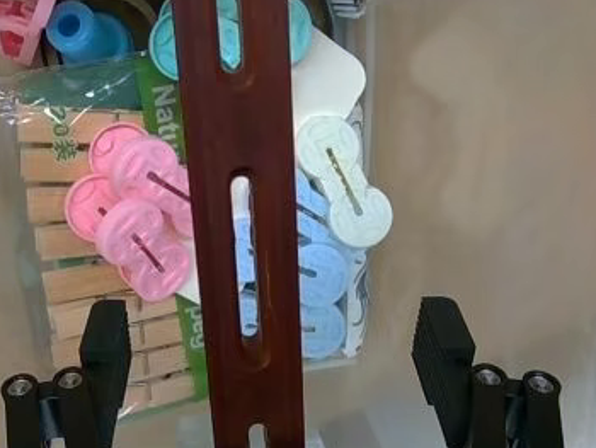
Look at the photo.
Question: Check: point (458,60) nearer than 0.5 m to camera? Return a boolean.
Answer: True

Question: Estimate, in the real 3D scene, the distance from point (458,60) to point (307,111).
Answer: Roughly 0.083 m.

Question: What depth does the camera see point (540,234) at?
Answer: Roughly 0.340 m.

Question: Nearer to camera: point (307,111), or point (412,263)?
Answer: Point (307,111).

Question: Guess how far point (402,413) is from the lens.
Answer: Roughly 0.360 m.

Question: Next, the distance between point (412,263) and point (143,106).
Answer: Roughly 0.154 m.

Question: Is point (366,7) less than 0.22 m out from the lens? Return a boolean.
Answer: False

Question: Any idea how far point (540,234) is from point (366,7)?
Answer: Roughly 0.142 m.

